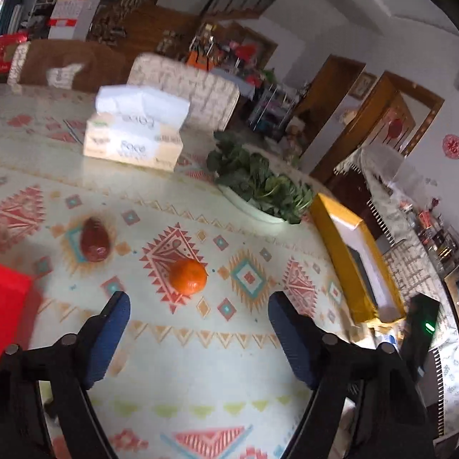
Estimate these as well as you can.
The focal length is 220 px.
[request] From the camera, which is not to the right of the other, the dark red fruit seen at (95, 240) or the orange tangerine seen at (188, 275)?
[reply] the dark red fruit
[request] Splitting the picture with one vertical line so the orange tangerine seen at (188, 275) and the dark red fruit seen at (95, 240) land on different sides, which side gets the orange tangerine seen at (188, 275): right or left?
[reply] right
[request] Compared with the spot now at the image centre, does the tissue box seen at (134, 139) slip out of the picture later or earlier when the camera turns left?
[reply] later
